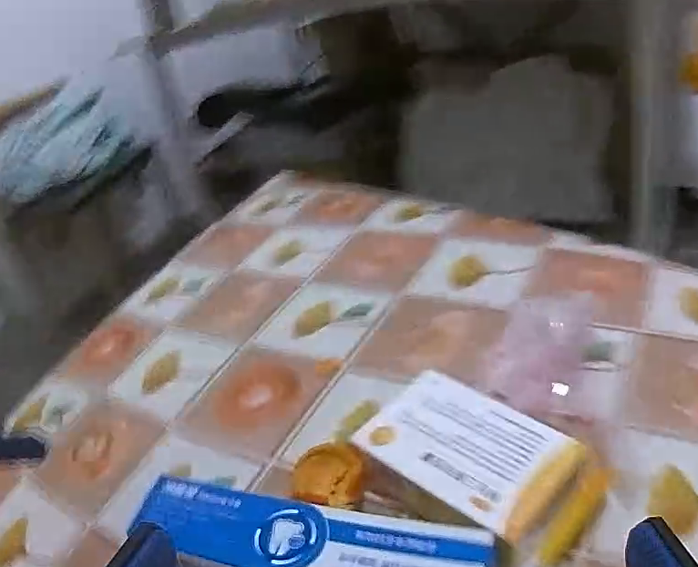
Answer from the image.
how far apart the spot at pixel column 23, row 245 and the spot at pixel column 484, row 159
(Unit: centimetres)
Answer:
About 121.1 cm.
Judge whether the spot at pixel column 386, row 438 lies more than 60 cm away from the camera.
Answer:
Nope.
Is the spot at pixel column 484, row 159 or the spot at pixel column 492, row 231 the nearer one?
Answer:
The spot at pixel column 492, row 231.
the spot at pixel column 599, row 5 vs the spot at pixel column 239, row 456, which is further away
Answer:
The spot at pixel column 599, row 5.
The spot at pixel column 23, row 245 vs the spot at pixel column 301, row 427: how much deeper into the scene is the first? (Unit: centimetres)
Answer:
About 97.2 cm.
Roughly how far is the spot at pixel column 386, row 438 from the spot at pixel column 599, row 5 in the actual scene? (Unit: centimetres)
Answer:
About 160.3 cm.
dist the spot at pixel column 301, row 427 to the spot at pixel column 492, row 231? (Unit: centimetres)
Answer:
About 27.8 cm.
